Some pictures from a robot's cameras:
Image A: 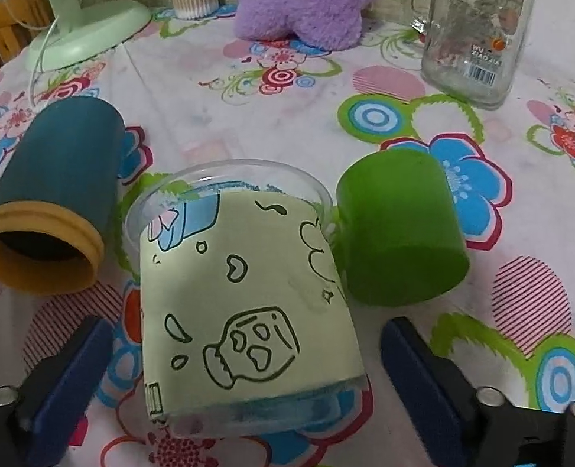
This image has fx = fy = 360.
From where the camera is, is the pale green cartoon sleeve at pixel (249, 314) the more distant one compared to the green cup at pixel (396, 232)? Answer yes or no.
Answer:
No
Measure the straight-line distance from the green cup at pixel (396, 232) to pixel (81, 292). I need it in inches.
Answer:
5.8 inches
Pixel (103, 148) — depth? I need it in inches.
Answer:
6.6 inches
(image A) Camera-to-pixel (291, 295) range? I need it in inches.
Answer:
3.6 inches
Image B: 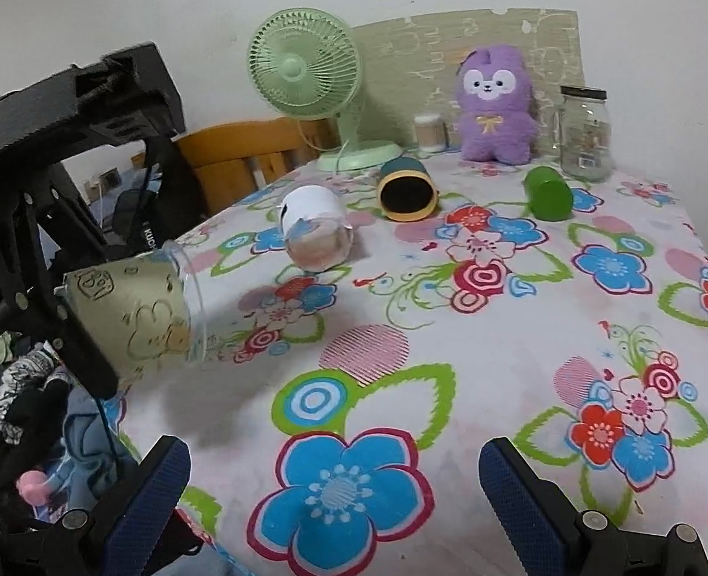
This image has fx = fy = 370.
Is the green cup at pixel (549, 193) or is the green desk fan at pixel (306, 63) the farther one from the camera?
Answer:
The green desk fan
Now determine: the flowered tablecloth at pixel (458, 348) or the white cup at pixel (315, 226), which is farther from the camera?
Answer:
The white cup
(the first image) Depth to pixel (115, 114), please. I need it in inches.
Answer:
7.4 inches
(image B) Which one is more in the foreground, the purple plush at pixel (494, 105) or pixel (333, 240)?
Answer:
Pixel (333, 240)
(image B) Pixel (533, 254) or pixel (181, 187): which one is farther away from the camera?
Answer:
Pixel (181, 187)
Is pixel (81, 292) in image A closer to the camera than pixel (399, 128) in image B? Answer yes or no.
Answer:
Yes
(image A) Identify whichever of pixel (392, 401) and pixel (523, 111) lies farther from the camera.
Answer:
Pixel (523, 111)
